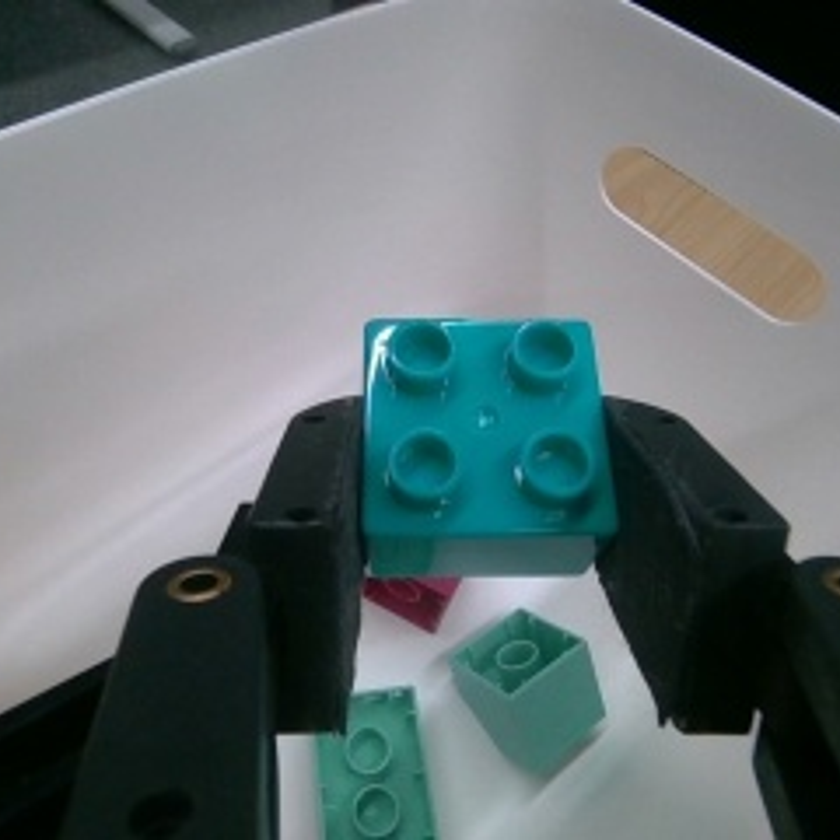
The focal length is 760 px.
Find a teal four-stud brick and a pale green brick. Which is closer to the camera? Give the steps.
Teal four-stud brick: pixel (484, 446), depth: about 9.9 cm
Pale green brick: pixel (526, 684), depth: about 21.7 cm
Compare the depths: 9.9 < 21.7
Closer: teal four-stud brick
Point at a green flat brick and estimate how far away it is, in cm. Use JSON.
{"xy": [372, 768], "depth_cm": 21.6}
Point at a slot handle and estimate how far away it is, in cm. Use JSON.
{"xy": [712, 232], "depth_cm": 40.9}
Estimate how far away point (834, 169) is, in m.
0.206
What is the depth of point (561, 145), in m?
0.262
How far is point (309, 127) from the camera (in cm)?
21.3
